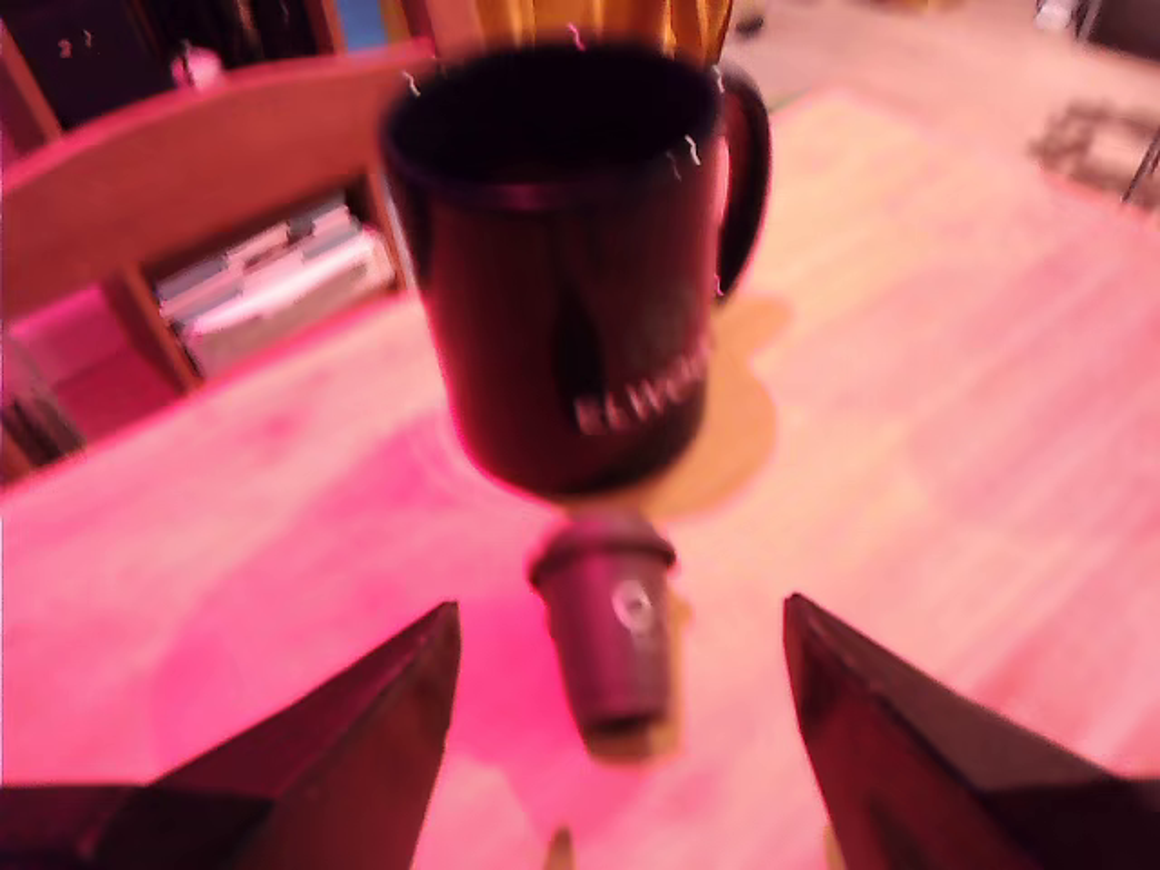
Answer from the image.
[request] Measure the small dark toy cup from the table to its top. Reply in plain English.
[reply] The small dark toy cup stands 39 millimeters high.
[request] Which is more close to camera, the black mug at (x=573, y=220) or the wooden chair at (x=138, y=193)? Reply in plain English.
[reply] From the camera's viewpoint, the closer of the black mug at (x=573, y=220) and the wooden chair at (x=138, y=193) is the black mug.
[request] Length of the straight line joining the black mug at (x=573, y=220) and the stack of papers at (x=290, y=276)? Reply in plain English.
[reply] The distance from the black mug at (x=573, y=220) to the stack of papers at (x=290, y=276) is 1217 millimeters.
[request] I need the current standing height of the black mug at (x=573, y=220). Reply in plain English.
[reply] The black mug at (x=573, y=220) rises 96 millimeters from the table.
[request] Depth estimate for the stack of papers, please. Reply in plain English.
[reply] The stack of papers lies at roughly 1277 millimeters from the camera.
